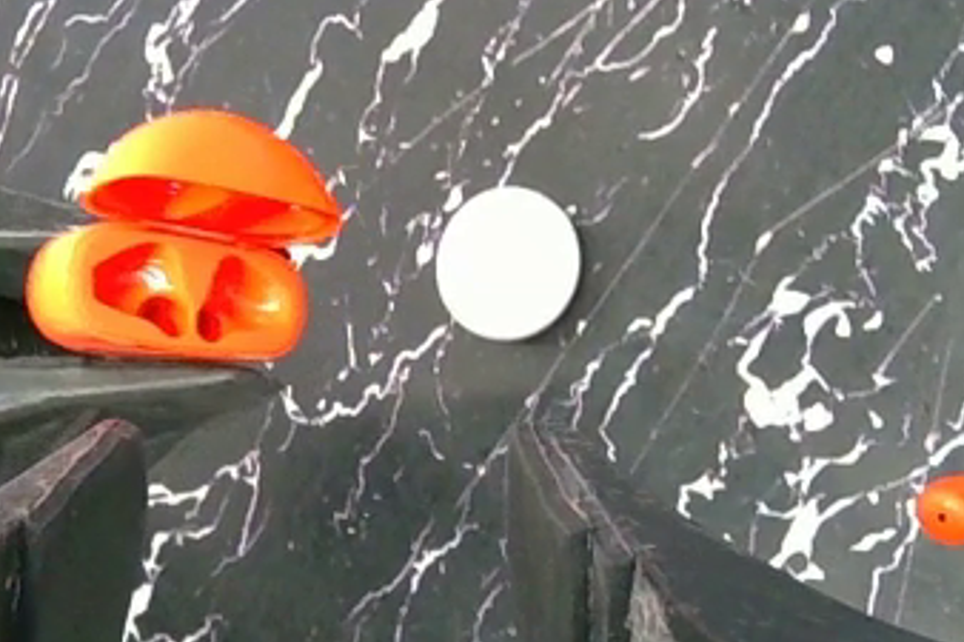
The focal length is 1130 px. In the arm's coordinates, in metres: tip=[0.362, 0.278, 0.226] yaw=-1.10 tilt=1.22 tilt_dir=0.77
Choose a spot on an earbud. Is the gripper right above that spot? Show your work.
Earbud: at (948, 506)
Going straight down, the gripper lands at: (814, 510)
Gap right in the image ≈ 0.036 m
Gap up in the image ≈ -0.002 m
Image right, in the arm's axes = (cos(yaw), sin(yaw)) = (cos(-1.10), sin(-1.10)) = (0.454, -0.891)
Image up, in the arm's axes = (-sin(yaw), cos(yaw)) = (0.891, 0.454)
Move = gap right × image right + gap up × image up = 0.036 × (0.454, -0.891) + (-0.002) × (0.891, 0.454) = (0.015, -0.033) m
New position = tip + move = (0.362, 0.278) + (0.015, -0.033) = (0.377, 0.245) m
Distance to move = √(0.015² + (-0.033)²) = 0.036 m
Lined up (within 0.02 m)? 0.036 ≥ 0.02, so no
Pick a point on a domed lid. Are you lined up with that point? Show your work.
Domed lid: at (195, 169)
Going straight down, the gripper lands at: (814, 510)
Gap right in the image ≈ -0.030 m
Gap up in the image ≈ 0.047 m
Image right, in the arm's axes = (cos(yaw), sin(yaw)) = (cos(-1.10), sin(-1.10)) = (0.454, -0.891)
Image up, in the arm's axes = (-sin(yaw), cos(yaw)) = (0.891, 0.454)
Move = gap right × image right + gap up × image up = -0.030 × (0.454, -0.891) + 0.047 × (0.891, 0.454) = (0.028, 0.048) m
New position = tip + move = (0.362, 0.278) + (0.028, 0.048) = (0.390, 0.326) m
Distance to move = √(0.028² + 0.048²) = 0.056 m
Lined up (within 0.02 m)? 0.056 ≥ 0.02, so no
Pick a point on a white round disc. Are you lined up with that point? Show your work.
White round disc: at (506, 269)
Going straight down, the gripper lands at: (814, 510)
Gap right in the image ≈ -0.085 m
Gap up in the image ≈ 0.080 m
Image right, in the arm's axes = (cos(yaw), sin(yaw)) = (cos(-1.10), sin(-1.10)) = (0.454, -0.891)
Image up, in the arm's axes = (-sin(yaw), cos(yaw)) = (0.891, 0.454)
Move = gap right × image right + gap up × image up = -0.085 × (0.454, -0.891) + 0.080 × (0.891, 0.454) = (0.033, 0.112) m
New position = tip + move = (0.362, 0.278) + (0.033, 0.112) = (0.395, 0.390) m
Distance to move = √(0.033² + 0.112²) = 0.117 m
Lined up (within 0.02 m)? 0.117 ≥ 0.02, so no
